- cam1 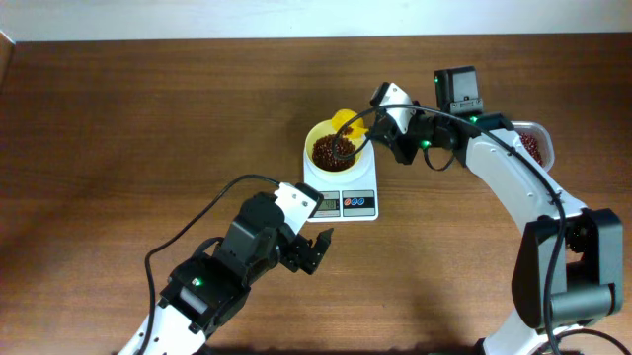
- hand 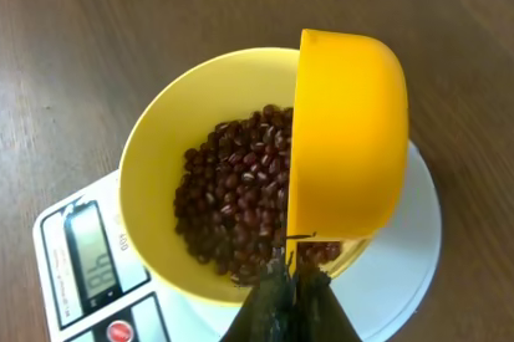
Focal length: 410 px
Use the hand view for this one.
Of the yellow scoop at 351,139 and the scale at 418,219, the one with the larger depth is the scale.
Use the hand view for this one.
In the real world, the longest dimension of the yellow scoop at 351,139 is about 64 millimetres.
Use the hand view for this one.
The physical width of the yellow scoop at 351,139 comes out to 34 millimetres.
